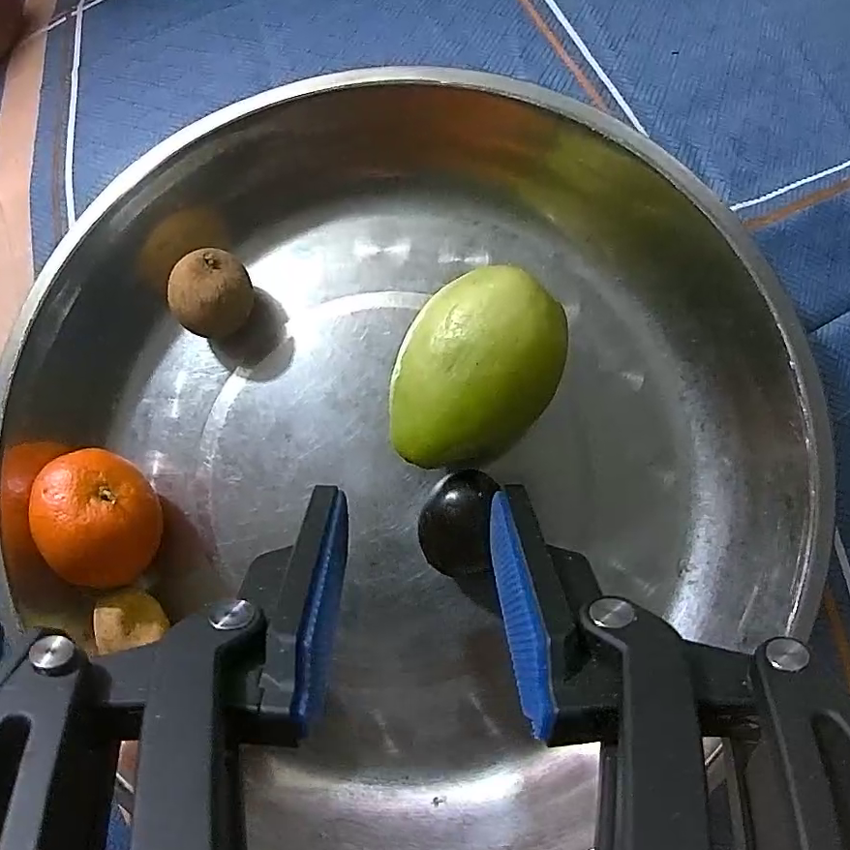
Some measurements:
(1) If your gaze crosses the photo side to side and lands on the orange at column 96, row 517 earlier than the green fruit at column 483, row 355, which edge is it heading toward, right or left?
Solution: right
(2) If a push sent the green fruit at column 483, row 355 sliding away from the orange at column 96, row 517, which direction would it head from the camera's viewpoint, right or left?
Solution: right
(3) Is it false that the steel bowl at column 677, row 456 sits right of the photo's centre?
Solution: no
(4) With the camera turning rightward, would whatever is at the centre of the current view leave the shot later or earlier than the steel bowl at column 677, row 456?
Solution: earlier
